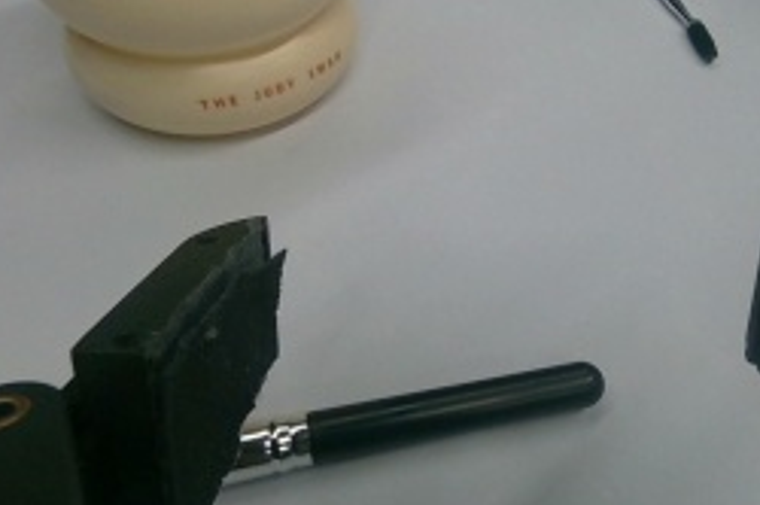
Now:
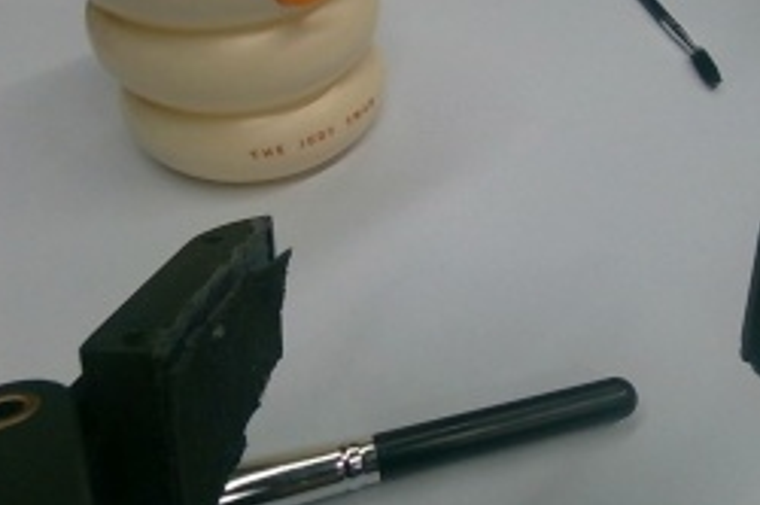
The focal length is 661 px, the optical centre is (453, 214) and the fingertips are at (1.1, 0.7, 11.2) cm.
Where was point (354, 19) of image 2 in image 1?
out of view
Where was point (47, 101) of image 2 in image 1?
out of view
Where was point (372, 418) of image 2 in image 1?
[310, 394]
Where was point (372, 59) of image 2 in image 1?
[341, 8]
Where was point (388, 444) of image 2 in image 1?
[322, 424]
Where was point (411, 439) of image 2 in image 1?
[350, 420]
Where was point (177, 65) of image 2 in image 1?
[124, 0]
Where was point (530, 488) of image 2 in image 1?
[479, 478]
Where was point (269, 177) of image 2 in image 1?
[224, 132]
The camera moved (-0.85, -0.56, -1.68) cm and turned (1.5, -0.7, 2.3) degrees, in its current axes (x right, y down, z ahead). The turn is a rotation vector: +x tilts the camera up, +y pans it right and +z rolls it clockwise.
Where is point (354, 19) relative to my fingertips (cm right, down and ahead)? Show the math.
In image 1: out of view, so can't triangulate
Depth ≈ 22.5 cm
Right of the camera = (x - centre x) · depth / focal length = (354 - 453) · 22.5 / 661 = -3.4 cm
Down from the camera = (y - centre y) · depth / focal length = (19 - 214) · 22.5 / 661 = -6.6 cm
From the fingertips = (right, down, depth) - fingertips = (-3.4, -6.6, 22.5) - (1.1, 0.7, 11.2) = (-4.5, -7.3, 11.3) cm
Is that point where the fingertips would close? no
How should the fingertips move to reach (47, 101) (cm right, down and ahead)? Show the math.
In image 1: out of view, so can't triangulate
Depth ≈ 28.0 cm
Right of the camera ≈ -17.4 cm
Down from the camera ≈ -4.8 cm
From the fingertips = (right, down, depth) - fingertips = (-17.4, -4.8, 28.0) - (1.1, 0.7, 11.2) = (-18.5, -5.5, 16.8) cm
Is that point where the fingertips would close? no
